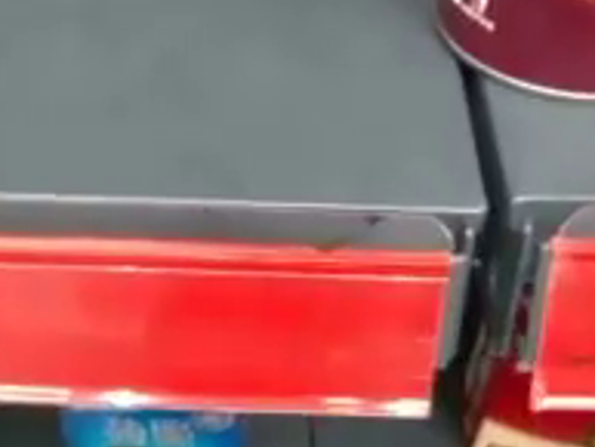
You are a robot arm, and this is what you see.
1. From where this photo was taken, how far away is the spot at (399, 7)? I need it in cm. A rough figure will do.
About 28 cm.
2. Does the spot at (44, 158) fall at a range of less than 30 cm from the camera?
Yes.
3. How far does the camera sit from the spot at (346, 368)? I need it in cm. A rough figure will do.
About 24 cm.
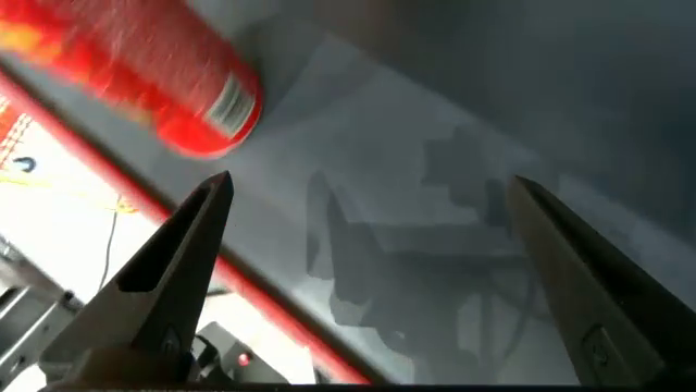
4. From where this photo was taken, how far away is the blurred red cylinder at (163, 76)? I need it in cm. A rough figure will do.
About 17 cm.
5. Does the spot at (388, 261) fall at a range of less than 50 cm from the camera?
Yes.
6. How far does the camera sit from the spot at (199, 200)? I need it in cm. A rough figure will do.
About 11 cm.
